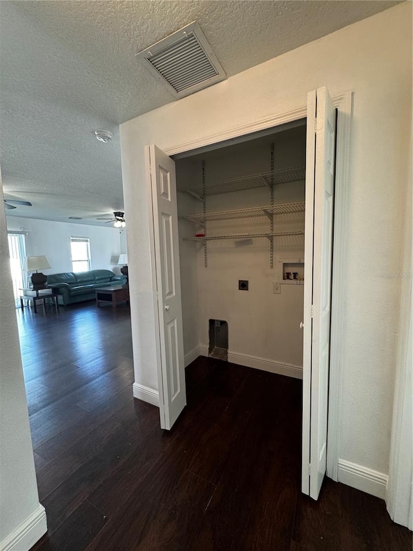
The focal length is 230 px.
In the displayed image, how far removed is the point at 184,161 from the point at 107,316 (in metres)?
4.04

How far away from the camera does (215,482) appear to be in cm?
137

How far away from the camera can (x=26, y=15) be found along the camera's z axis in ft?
3.45

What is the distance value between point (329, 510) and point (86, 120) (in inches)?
124

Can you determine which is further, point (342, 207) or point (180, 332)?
point (180, 332)

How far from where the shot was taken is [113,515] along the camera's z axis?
1.22 metres

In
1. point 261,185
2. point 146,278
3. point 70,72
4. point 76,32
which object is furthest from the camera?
point 261,185

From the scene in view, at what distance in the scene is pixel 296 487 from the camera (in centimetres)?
133

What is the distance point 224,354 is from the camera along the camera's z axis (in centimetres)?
282

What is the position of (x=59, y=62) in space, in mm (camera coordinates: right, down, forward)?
(-858, -1240, 1319)

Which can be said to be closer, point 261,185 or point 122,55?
point 122,55

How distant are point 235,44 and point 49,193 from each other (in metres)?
4.20

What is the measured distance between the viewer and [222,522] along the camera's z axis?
1166mm

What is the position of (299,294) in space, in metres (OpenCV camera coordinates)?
(0.94, 0.19, 2.29)

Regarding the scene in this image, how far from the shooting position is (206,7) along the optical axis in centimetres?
105

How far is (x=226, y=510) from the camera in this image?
122cm

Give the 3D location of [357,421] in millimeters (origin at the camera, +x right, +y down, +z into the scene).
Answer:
(871, 840, 1305)

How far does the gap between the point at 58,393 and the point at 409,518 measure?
282 cm

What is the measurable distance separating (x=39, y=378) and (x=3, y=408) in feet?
6.64

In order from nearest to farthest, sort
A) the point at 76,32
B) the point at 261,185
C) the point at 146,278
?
the point at 76,32, the point at 146,278, the point at 261,185

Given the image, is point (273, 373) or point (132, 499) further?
point (273, 373)

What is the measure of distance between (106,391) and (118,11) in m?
2.83

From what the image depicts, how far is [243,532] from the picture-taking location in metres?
1.12
